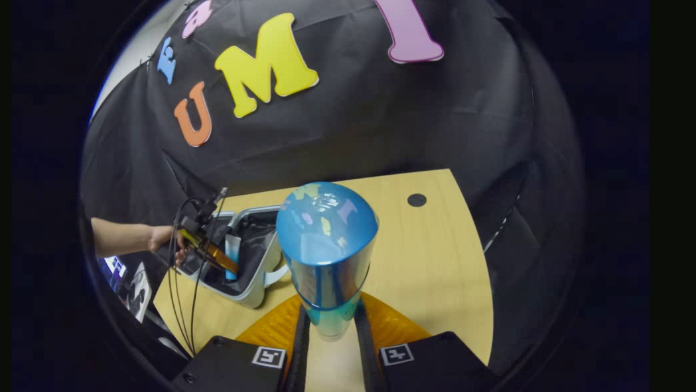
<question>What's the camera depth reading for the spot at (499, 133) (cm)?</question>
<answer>47.6 cm</answer>
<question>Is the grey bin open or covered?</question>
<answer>The grey bin is open at the top.</answer>
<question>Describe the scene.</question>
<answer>A gripper holds a shiny blue object above a light wooden table, with a grey bin to the left. A person's hand is holding another device over the bin. Behind the table hangs dark fabric decorated with colourful letters.</answer>
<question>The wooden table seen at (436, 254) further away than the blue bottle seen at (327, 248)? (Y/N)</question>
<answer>Y</answer>
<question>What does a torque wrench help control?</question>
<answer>How tightly a bolt is fastened</answer>
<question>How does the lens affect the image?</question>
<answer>The wide fisheye lens gives a round, distorted view with black around it.</answer>
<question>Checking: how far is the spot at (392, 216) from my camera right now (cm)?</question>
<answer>52.4 cm</answer>
